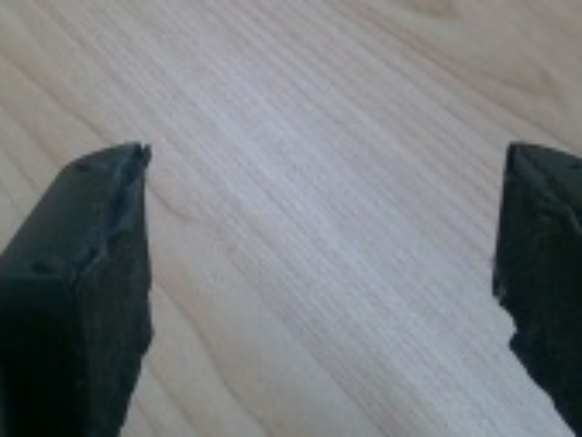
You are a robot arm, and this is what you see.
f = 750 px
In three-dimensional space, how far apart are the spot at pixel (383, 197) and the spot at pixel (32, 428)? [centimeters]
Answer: approximately 13.4 centimeters
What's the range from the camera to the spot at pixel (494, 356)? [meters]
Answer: approximately 0.173 meters
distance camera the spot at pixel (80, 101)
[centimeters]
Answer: approximately 20.6 centimeters
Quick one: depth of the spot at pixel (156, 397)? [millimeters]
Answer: approximately 174 millimeters
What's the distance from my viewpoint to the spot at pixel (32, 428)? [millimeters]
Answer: approximately 65 millimeters
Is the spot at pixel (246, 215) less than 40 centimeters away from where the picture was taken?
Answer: yes
